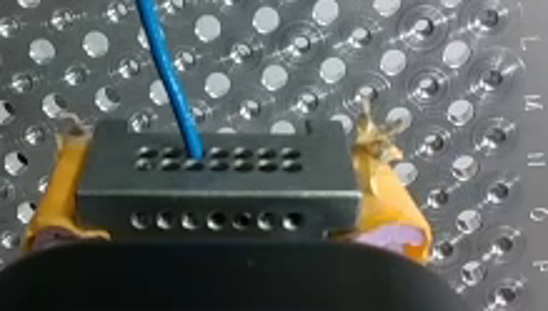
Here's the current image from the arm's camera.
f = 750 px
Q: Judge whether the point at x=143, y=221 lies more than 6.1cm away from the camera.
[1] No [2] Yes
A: 2
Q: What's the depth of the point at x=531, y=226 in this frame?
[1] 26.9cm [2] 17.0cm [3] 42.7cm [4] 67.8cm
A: 1
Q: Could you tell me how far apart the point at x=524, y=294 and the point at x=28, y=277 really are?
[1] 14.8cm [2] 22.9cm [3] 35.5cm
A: 2
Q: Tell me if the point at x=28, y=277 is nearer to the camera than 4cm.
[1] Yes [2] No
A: 2
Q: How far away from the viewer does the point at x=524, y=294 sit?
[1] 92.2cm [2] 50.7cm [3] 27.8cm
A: 3
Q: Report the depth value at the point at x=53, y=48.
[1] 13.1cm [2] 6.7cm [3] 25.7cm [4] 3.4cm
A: 3
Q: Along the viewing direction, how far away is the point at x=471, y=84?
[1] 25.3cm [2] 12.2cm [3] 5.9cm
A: 1
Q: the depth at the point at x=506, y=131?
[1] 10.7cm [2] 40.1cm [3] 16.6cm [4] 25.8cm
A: 4
